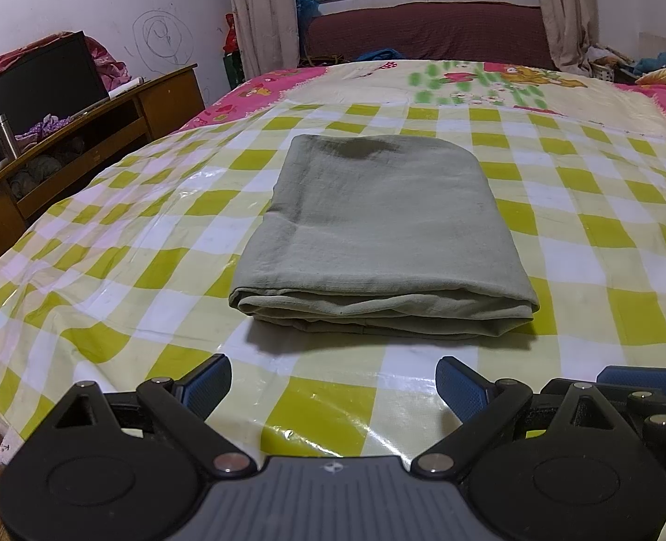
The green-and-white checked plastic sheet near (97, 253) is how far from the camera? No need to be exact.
38 centimeters
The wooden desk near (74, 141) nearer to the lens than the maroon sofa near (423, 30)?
Yes
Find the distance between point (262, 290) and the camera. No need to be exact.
20 centimeters
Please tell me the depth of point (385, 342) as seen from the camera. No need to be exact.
21 centimeters
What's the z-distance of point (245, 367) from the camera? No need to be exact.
21 centimeters
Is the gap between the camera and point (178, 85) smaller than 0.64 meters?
No
